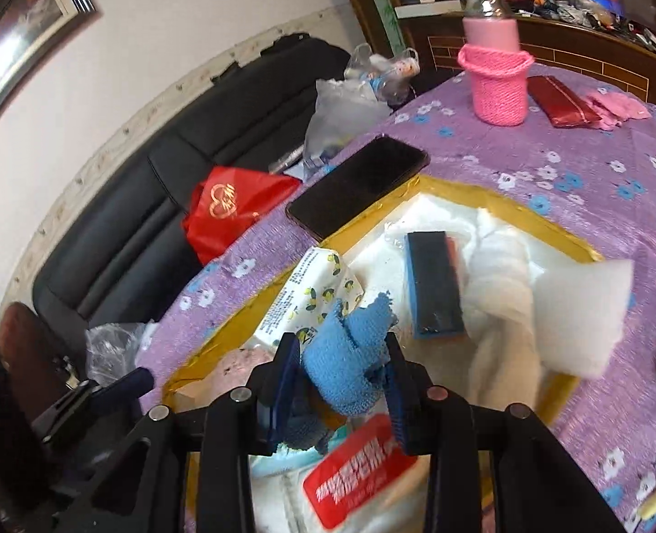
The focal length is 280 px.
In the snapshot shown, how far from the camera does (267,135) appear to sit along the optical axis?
100.5cm

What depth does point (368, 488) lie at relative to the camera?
0.101 metres

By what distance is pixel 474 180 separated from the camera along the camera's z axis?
24.0cm

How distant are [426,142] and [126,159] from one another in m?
1.185

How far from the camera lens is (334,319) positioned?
113 mm

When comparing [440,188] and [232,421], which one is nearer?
[232,421]

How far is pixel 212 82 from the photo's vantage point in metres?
0.985

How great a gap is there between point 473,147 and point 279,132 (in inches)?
36.25

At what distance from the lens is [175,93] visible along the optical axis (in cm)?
91.7

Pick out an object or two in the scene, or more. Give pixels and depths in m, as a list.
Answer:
- lemon-print tissue pack (308, 297): 0.168 m
- crumpled blue cloth (340, 370): 0.101 m
- red-labelled pack (358, 470): 0.112 m
- blue-and-black sponge (433, 288): 0.171 m

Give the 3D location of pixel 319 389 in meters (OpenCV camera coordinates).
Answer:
(-0.004, 0.049, 0.104)

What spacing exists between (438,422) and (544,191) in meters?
0.245

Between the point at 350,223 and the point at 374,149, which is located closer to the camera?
the point at 350,223

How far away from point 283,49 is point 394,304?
1.297 metres

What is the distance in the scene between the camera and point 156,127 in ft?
3.048

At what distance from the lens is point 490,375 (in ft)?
0.338

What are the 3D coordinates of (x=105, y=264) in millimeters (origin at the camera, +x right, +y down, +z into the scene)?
(-849, -6, 820)

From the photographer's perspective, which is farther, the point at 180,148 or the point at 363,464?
the point at 180,148
